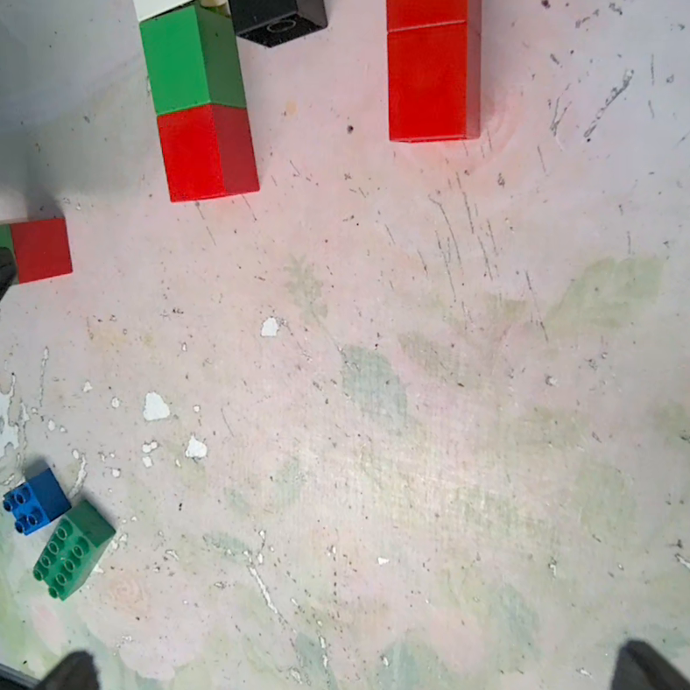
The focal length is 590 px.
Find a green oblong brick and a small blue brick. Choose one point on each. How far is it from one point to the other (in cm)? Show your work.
Green oblong brick: at (191, 50), depth ≈ 27.0 cm
Small blue brick: at (39, 503), depth ≈ 40.5 cm
Offset across the image ≈ 26.8 cm
Depth offset = 40.5 − 27.0 = 13.5 cm
Distance = √(offset across the image² + depth offset²) = √(26.8² + 13.5²) = 30.0 cm
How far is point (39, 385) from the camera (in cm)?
40.4
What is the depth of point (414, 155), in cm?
27.5
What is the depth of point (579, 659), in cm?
30.4
